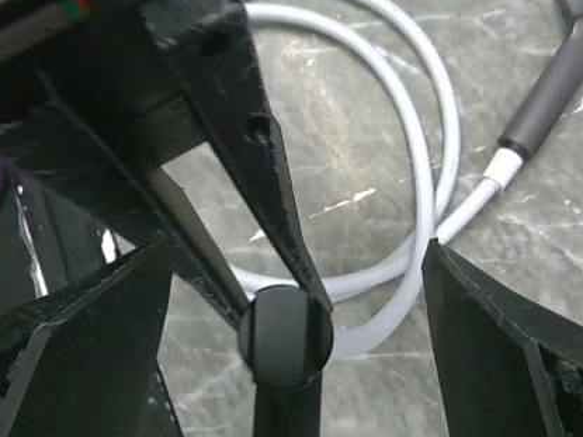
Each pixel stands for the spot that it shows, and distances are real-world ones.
> How long would a straight line from point (430, 212) to point (193, 6) be? Tell me briefly.
approx 35.4 cm
> Of point (163, 24) and point (356, 99), which sits deeper in the scene? Tell me briefly.
Probably point (356, 99).
> What's the 3D distance point (342, 250) to point (34, 387)? Tell me briefly.
roughly 37.9 cm
> In this picture, how far from the camera is point (34, 387)? Tell me briefly.
About 8.4 cm.
> Checking: how far is point (495, 215) from my camera right now? Tell me briefly.
45.5 cm.
> depth from camera for point (342, 250)
Tell me briefly.
Close to 45.5 cm.
> Give me the range from the camera to point (193, 6). Tell me briefly.
12.2 cm from the camera.
